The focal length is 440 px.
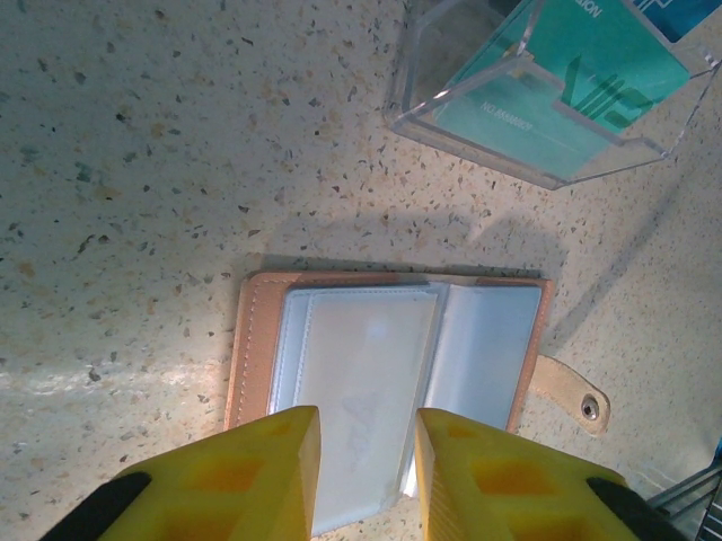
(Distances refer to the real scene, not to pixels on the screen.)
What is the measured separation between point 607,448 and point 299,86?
35.2 cm

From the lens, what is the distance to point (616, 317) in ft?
0.930

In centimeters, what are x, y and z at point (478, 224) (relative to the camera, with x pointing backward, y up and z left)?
(-18.4, 1.9, -4.9)

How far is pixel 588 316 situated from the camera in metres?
0.261

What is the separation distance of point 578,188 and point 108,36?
20.6cm

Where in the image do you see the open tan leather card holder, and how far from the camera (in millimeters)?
[485,339], 190 millimeters

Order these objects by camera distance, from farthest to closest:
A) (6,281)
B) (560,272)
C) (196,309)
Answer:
(560,272) → (196,309) → (6,281)

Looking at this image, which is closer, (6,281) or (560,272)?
(6,281)

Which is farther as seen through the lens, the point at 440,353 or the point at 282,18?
the point at 440,353

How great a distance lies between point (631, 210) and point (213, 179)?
24.4 cm

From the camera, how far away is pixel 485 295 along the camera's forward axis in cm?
18.3

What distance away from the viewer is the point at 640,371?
0.333m

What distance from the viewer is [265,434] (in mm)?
77

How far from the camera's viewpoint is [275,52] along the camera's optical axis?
0.391 feet

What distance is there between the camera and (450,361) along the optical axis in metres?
0.181

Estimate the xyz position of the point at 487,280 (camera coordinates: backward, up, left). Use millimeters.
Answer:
(-192, -4, -55)

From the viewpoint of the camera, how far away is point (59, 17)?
9.2cm

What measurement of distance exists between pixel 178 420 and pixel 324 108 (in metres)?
0.103
